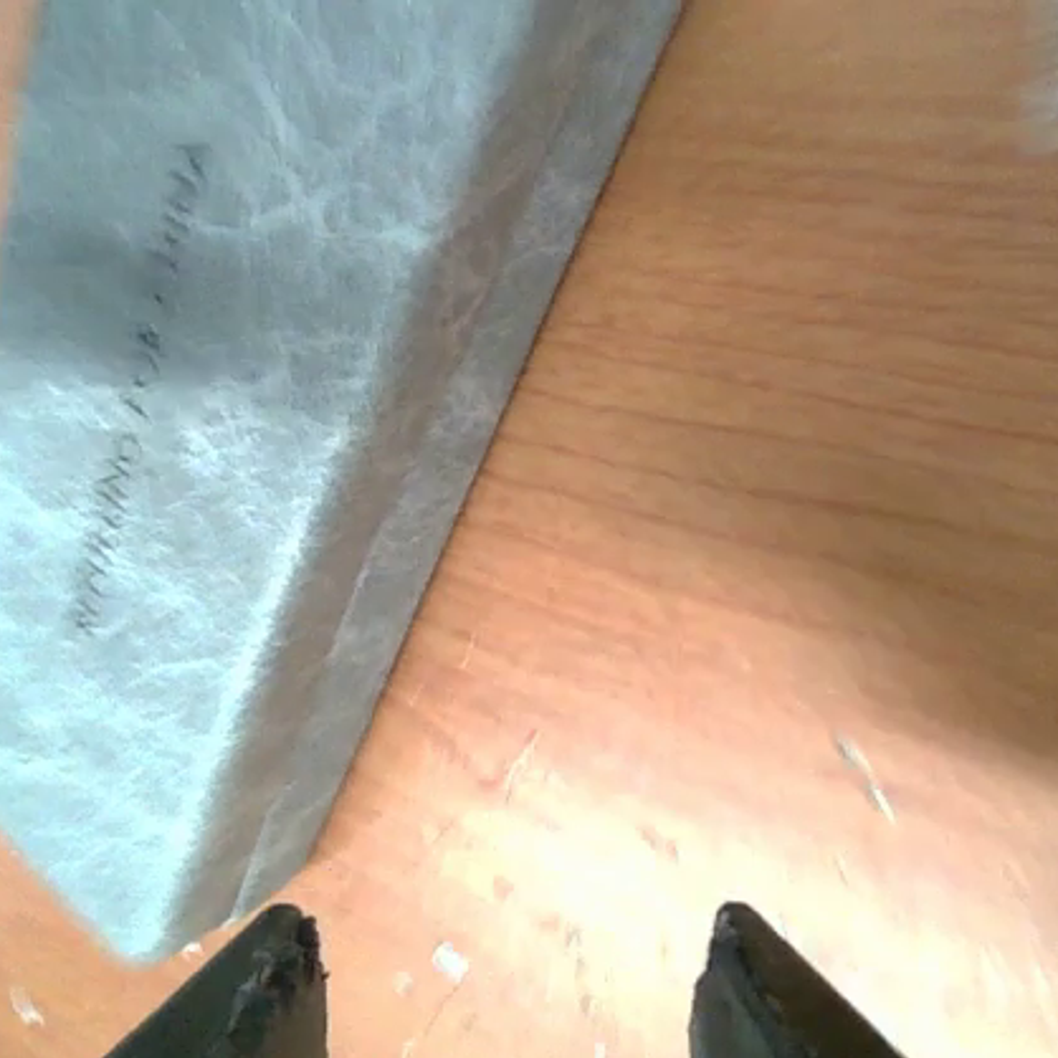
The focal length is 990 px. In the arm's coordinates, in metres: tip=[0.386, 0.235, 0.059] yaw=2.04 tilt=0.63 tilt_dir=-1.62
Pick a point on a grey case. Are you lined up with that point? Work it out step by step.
Grey case: at (294, 226)
Spot straight below the gripper: (681, 799)
Error right in the picture ≈ -0.028 m
Error up in the picture ≈ 0.069 m
Picture right, in the arm's axes = (cos(yaw), sin(yaw)) = (cos(2.04), sin(2.04)) = (-0.452, 0.892)
Picture up, in the arm's axes = (-sin(yaw), cos(yaw)) = (-0.892, -0.452)
Move = error right · picture right + error up · picture up = -0.028 · (-0.452, 0.892) + 0.069 · (-0.892, -0.452) = (-0.049, -0.056) m
Target = tip + move = (0.386, 0.235) + (-0.049, -0.056) = (0.337, 0.179) m
Distance to move = √((-0.049)² + (-0.056)²) = 0.074 m
Lined up (within 0.02 m)? 0.074 ≥ 0.02, so no
